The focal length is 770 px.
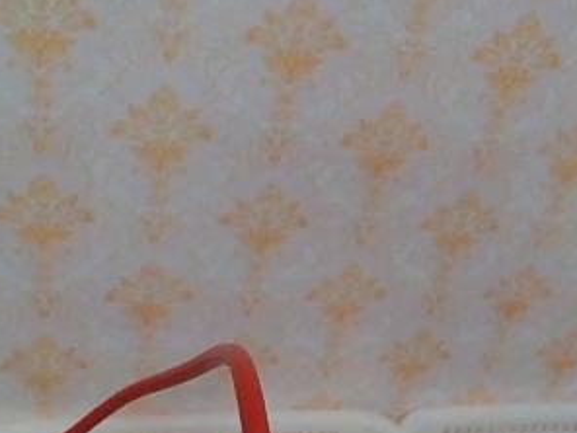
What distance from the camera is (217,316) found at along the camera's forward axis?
546 mm

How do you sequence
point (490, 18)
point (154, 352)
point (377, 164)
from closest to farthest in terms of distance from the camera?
point (490, 18) < point (377, 164) < point (154, 352)

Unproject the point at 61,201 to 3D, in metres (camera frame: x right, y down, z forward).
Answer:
(-0.140, -0.009, 0.472)

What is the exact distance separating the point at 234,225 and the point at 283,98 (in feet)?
0.30

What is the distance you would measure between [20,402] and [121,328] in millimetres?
98

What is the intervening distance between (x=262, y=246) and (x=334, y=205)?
0.06 metres

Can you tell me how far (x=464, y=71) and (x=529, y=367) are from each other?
29.0 centimetres

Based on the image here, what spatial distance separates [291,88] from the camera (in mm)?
467

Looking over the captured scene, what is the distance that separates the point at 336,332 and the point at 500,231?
14.2 cm

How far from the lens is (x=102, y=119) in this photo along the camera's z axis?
1.478ft

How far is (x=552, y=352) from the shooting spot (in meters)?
0.65

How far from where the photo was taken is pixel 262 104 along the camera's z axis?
0.47 m

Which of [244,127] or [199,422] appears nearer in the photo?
[244,127]

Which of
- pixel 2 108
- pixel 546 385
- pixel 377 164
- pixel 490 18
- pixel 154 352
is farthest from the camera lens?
pixel 546 385

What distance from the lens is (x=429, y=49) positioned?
18.65 inches

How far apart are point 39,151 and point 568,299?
1.374 feet

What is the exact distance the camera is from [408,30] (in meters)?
0.46

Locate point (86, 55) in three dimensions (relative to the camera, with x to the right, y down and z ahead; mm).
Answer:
(-111, -88, 428)

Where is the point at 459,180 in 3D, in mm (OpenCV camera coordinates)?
(116, -24, 530)

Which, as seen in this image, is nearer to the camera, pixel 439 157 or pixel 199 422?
pixel 439 157

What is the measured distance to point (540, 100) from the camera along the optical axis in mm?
510

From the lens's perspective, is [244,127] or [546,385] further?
[546,385]

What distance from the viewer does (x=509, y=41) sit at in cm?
48.2
